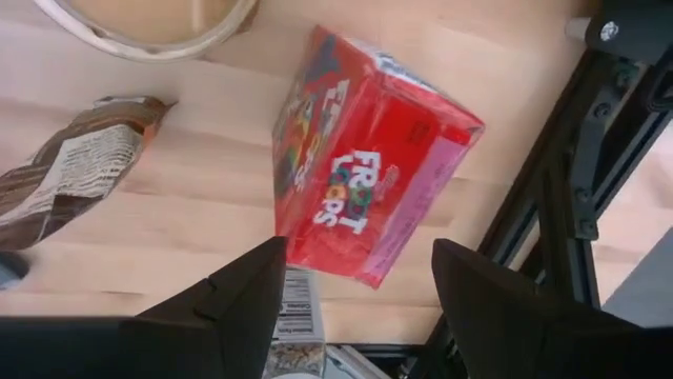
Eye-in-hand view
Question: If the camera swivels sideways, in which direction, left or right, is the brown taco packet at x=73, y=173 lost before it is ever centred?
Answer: right

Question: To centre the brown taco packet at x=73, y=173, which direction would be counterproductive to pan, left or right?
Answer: right

